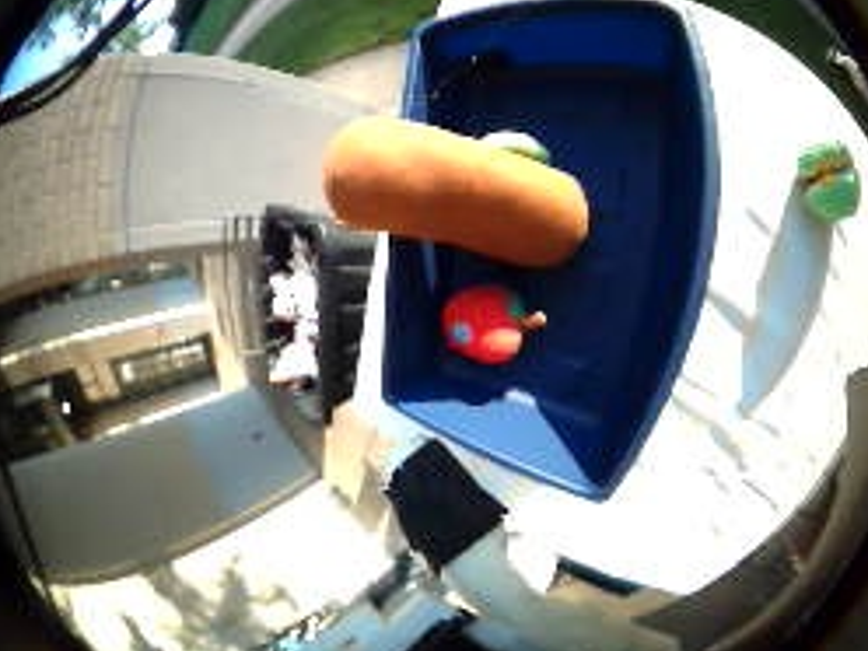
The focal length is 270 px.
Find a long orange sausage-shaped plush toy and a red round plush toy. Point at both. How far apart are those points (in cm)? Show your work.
Long orange sausage-shaped plush toy: at (460, 190), depth ≈ 14.9 cm
Red round plush toy: at (484, 323), depth ≈ 22.4 cm
Difference across the image ≈ 8.9 cm
Depth difference = 22.4 - 14.9 = 7.5 cm
Distance = √(difference across the image² + depth difference²) = √(8.9² + 7.5²) = 11.6 cm
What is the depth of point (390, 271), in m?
0.243
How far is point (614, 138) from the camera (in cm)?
18.8
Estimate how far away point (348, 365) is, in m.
0.653
